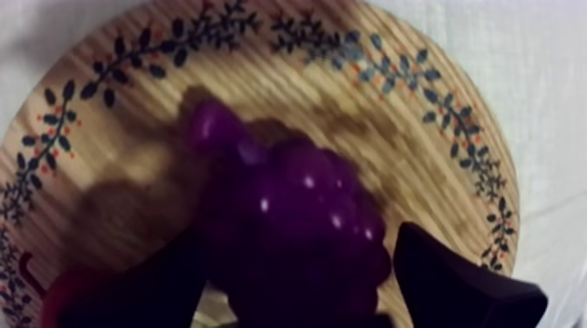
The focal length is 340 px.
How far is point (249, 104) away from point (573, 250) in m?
0.308

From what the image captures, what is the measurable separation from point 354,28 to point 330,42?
13mm

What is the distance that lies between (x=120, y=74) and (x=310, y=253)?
4.08 inches

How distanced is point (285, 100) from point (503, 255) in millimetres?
169

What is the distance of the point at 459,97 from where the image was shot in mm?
152

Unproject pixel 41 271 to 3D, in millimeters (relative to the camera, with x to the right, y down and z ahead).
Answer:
(-132, 55, 135)

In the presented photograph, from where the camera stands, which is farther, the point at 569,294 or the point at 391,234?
the point at 569,294

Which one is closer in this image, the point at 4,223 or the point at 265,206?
the point at 265,206

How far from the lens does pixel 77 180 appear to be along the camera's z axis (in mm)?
131

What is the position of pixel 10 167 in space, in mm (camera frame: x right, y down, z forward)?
(-136, 0, 120)

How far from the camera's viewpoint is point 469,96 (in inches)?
6.01

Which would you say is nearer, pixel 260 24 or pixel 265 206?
pixel 265 206

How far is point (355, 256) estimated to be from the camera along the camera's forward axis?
0.110 metres

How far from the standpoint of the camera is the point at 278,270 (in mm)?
110

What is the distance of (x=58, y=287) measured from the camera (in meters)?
0.115

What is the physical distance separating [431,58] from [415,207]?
76 mm

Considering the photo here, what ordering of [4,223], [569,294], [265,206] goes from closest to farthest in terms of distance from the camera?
1. [265,206]
2. [4,223]
3. [569,294]

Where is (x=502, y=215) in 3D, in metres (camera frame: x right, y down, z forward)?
(0.127, 0.030, 0.175)

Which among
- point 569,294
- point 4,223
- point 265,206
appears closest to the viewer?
point 265,206

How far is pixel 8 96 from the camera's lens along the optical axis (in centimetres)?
12.1

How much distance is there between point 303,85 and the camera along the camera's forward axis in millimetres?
141

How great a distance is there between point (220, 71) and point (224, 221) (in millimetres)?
63

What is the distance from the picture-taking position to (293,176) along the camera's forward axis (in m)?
0.104
